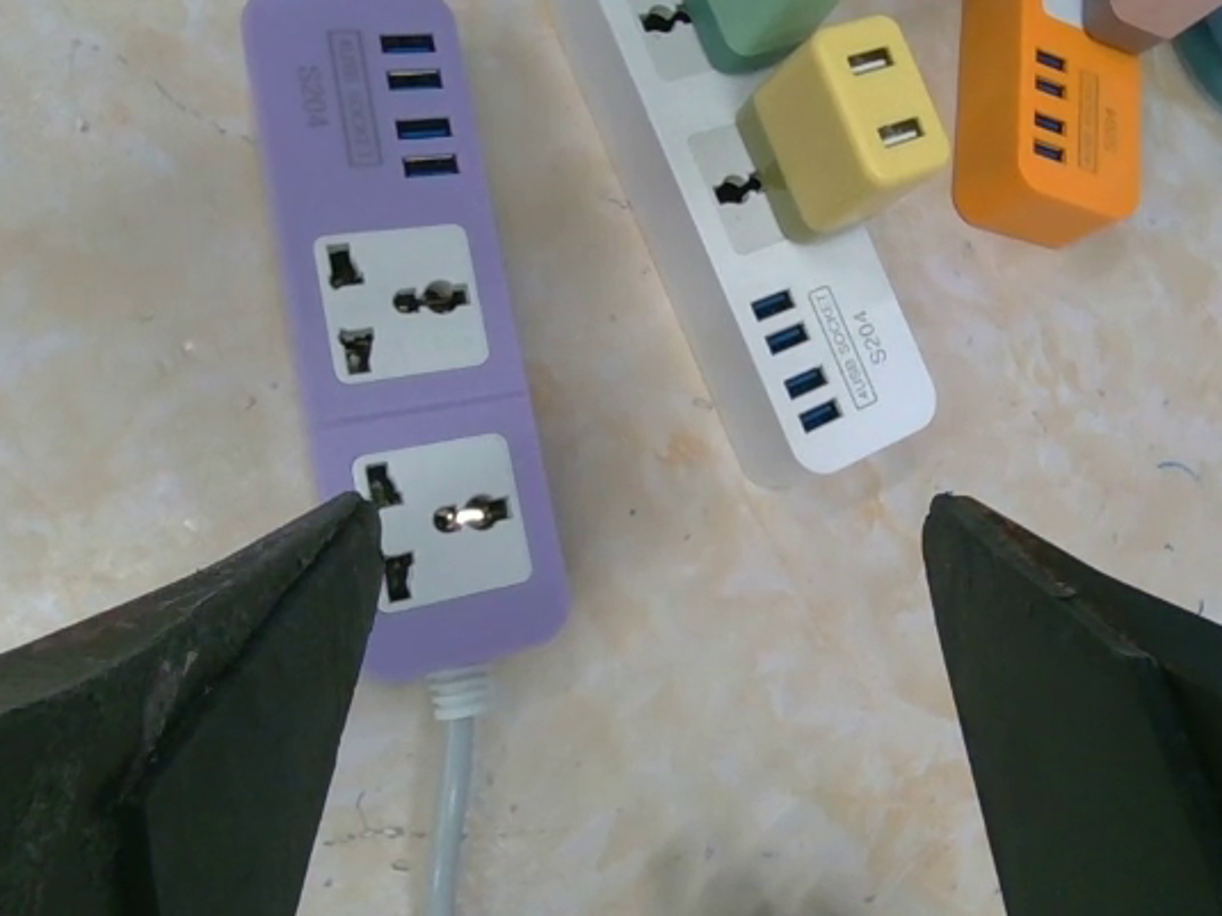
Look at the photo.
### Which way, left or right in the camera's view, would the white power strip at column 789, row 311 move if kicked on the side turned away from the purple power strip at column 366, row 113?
Left

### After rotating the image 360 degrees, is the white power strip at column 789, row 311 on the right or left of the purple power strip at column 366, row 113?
Right

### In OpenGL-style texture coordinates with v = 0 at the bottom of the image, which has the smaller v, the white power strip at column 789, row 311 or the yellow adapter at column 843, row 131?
The white power strip

